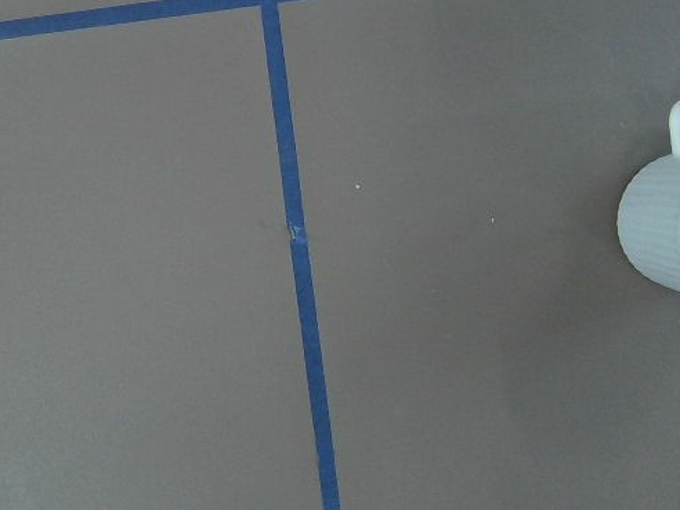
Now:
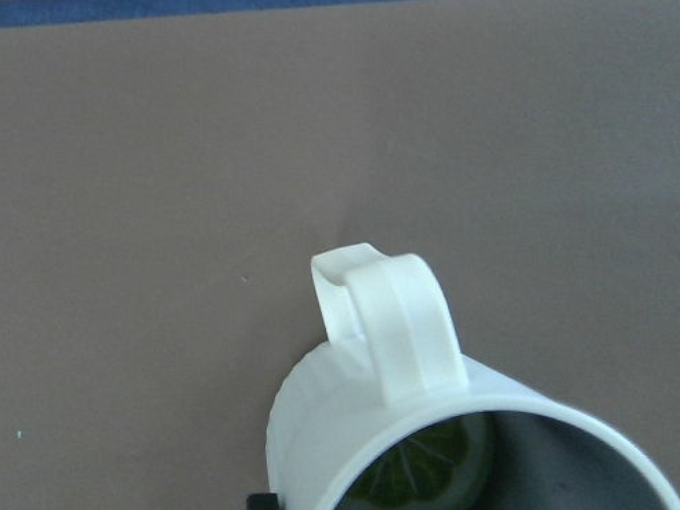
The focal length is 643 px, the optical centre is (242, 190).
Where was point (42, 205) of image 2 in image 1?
[498, 84]
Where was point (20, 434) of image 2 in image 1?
[493, 221]
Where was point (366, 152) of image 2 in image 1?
out of view
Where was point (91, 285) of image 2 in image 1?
[528, 131]
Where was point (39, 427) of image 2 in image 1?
[500, 216]
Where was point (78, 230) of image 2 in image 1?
[519, 98]
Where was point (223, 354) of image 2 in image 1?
[608, 170]
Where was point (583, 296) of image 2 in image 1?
out of view
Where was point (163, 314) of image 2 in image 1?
[572, 147]
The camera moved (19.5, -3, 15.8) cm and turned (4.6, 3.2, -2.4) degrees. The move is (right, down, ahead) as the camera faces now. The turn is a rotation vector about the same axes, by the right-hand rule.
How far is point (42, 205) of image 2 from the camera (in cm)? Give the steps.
In image 1: (498, 84)
Lens distortion: small
With the camera's turn undone = (498, 84) rotated by (-4.6, -3.2, 2.4) degrees = (458, 148)
Parallax in x = 458 - 42 = 416 px
Pixels from centre = 458 - 242 = 216 px
Depth = (focal length · move right - pixels from centre · move ahead) / parallax = (643 · 19.5 - 216 · 15.8) / 416 = (12538.5 - 3412.8) / 416 = 9125.7 / 416 = 21.9 cm
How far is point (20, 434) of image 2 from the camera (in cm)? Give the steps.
In image 1: (493, 221)
Lens distortion: small
With the camera's turn undone = (493, 221) rotated by (-4.6, -3.2, 2.4) degrees = (452, 282)
Parallax in x = 452 - 20 = 432 px
Pixels from centre = 452 - 242 = 210 px
Depth = (focal length · move right - pixels from centre · move ahead) / parallax = (643 · 19.5 - 210 · 15.8) / 432 = (12538.5 - 3318) / 432 = 9220.5 / 432 = 21.3 cm
